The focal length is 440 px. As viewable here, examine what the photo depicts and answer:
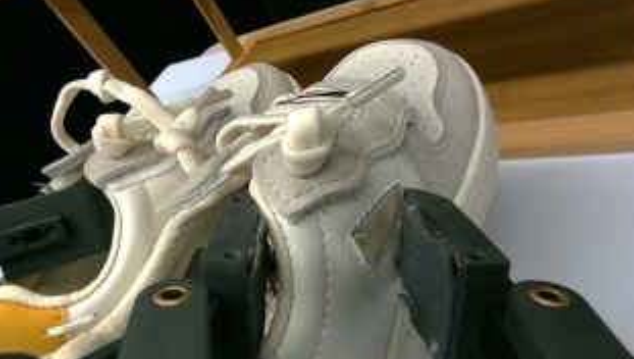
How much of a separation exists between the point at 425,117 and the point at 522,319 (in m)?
0.08

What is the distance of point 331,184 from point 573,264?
147 millimetres

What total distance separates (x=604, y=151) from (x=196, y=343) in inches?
8.95

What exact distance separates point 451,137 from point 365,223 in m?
0.05

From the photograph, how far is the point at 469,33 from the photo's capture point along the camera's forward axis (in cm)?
33.8

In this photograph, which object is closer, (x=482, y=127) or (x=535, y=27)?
(x=482, y=127)

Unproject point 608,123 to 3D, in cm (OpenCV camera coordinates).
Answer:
(14.1, -2.7, 22.1)

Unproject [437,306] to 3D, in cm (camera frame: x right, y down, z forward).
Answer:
(2.2, 2.3, 8.1)

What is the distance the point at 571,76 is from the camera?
0.859ft

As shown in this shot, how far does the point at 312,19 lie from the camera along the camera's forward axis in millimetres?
492

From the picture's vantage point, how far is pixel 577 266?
18.9 cm

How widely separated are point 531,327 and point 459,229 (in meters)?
0.02

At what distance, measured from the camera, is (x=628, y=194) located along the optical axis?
7.93 inches

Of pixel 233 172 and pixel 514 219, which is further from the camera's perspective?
pixel 514 219

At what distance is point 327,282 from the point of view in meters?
0.09

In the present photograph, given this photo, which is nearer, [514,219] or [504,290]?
[504,290]

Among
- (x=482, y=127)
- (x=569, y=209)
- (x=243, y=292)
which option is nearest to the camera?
(x=243, y=292)

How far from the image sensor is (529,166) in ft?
0.77

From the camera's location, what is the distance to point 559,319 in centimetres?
6.4

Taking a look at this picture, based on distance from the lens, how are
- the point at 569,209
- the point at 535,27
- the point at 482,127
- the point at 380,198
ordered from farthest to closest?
1. the point at 535,27
2. the point at 569,209
3. the point at 482,127
4. the point at 380,198

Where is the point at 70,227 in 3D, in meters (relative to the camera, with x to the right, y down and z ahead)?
(-0.072, 0.014, 0.125)

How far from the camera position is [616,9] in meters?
0.28

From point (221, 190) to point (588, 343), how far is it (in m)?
0.08
